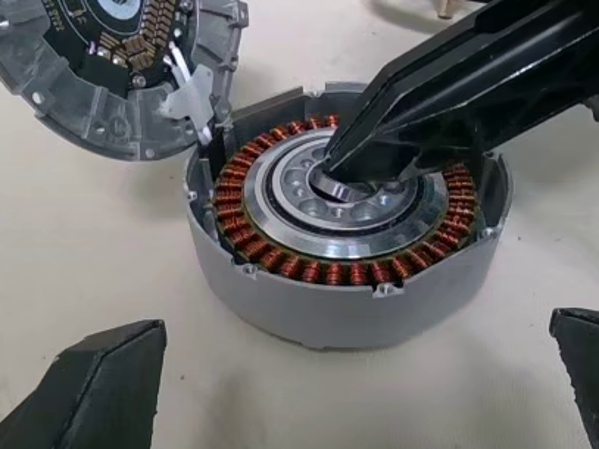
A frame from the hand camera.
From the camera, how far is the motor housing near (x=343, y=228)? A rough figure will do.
6in.
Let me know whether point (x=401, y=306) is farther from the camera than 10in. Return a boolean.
False
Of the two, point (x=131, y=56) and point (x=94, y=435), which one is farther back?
Point (x=131, y=56).
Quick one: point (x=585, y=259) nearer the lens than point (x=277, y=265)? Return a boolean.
False
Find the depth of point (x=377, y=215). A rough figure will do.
6in.
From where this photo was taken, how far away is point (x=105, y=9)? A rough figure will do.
6in.
